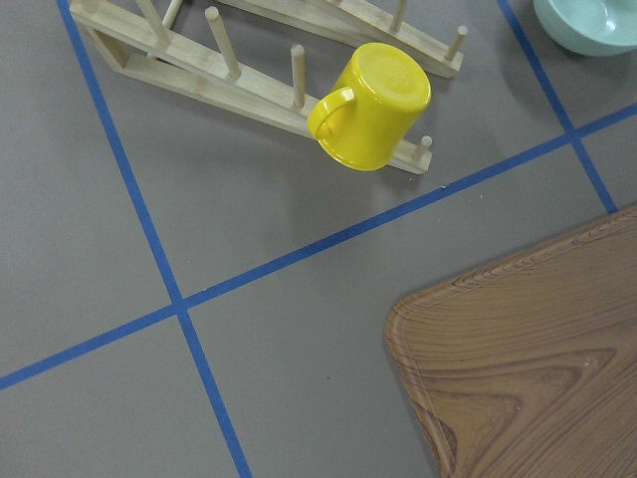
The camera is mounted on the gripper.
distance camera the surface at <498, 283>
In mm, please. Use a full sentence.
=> The surface at <498, 283> has a depth from the camera of 401 millimetres.
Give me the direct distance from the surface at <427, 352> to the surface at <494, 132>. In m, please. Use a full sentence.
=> Going straight from the surface at <427, 352> to the surface at <494, 132> covers 0.21 metres.
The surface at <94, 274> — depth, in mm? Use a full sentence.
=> The estimated depth of the surface at <94, 274> from the camera is 407 millimetres.
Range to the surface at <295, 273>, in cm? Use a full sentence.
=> Seen from the camera, the surface at <295, 273> lies at a depth of 41 centimetres.
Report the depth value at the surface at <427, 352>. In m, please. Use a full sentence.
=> Along the camera's viewing axis, the surface at <427, 352> is 0.39 metres out.
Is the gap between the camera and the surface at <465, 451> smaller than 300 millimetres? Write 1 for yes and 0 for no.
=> 0
